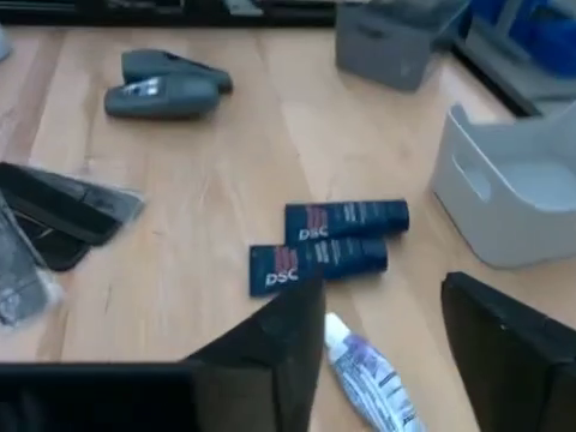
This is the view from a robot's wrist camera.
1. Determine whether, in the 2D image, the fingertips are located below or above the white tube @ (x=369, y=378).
The fingertips appear above the white tube @ (x=369, y=378) in the 2D image.
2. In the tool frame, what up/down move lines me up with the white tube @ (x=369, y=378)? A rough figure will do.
Move the gripper 12cm down.
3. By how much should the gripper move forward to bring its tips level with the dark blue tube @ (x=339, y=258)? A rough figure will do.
16cm in the pointing direction.
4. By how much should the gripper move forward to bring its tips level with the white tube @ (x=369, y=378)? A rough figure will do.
9cm in the pointing direction.
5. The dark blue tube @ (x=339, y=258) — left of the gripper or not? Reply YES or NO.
YES
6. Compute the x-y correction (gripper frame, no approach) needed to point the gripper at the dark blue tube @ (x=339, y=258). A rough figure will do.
You'd move 2cm to the left and 7cm down.
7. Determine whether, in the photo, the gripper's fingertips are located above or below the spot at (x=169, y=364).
The gripper's fingertips appear above the spot at (x=169, y=364) in the photo.
